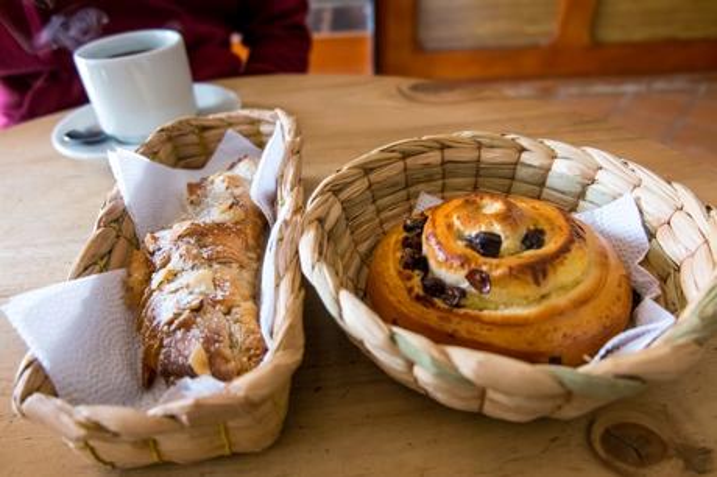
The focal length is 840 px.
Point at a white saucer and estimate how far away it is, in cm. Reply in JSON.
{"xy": [100, 150], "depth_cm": 64.6}
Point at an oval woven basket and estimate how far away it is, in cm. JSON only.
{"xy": [243, 393], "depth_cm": 35.7}
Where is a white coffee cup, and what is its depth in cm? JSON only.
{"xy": [136, 81], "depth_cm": 61.0}
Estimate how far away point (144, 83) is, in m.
0.613
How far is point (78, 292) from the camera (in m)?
0.433
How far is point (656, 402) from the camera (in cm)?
40.7
